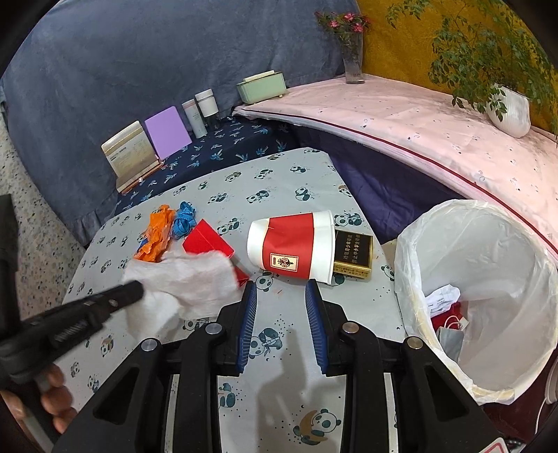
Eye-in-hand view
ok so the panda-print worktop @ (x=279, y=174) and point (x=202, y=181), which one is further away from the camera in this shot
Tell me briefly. Point (x=202, y=181), by depth.
